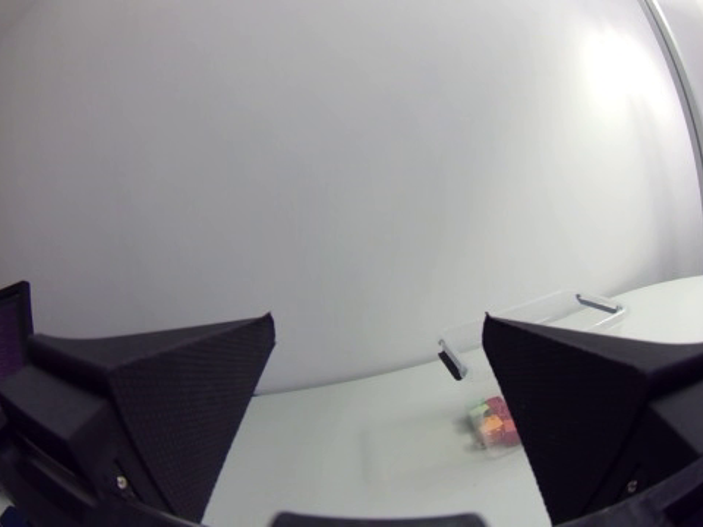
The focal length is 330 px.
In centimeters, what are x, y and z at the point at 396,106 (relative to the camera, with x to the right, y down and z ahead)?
(10.8, -39.5, 76.2)

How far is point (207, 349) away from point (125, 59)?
46.15 inches

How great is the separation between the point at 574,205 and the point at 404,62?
62.9 centimetres

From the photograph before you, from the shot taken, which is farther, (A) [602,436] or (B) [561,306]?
(B) [561,306]

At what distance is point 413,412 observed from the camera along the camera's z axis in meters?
0.608

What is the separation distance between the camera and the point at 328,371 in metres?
0.835

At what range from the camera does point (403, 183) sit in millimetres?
784

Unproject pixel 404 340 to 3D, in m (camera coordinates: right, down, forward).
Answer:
(0.134, 0.198, 0.827)

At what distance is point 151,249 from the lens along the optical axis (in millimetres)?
799

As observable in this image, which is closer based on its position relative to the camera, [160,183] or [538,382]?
[538,382]

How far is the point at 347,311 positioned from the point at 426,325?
0.205 m

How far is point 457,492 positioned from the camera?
1.183 feet

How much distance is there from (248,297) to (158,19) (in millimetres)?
937

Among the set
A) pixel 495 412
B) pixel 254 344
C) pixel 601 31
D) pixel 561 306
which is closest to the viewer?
pixel 254 344

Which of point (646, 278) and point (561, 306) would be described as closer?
point (561, 306)

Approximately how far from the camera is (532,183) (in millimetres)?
783

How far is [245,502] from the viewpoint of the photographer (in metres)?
0.413

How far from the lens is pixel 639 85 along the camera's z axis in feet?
2.424

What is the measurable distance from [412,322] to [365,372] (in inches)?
7.09

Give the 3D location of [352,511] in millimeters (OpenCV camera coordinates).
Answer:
(-7, 352, 374)

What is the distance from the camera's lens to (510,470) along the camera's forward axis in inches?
14.39

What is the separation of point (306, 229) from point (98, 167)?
702 mm

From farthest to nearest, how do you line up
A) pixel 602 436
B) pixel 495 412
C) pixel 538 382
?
pixel 495 412
pixel 538 382
pixel 602 436
